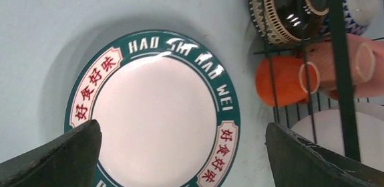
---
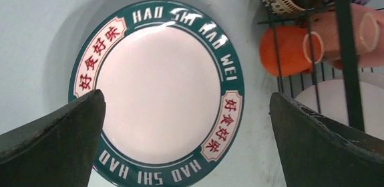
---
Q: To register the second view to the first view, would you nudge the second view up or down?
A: down
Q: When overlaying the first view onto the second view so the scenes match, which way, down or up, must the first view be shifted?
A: up
